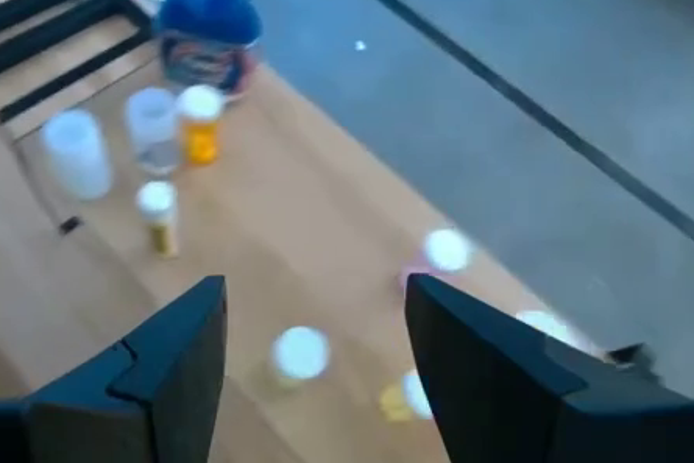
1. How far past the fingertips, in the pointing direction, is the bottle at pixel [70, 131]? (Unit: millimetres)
Roughly 205 millimetres ahead of the tips.
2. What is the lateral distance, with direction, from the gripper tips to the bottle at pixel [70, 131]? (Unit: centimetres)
Close to 13.5 centimetres left.
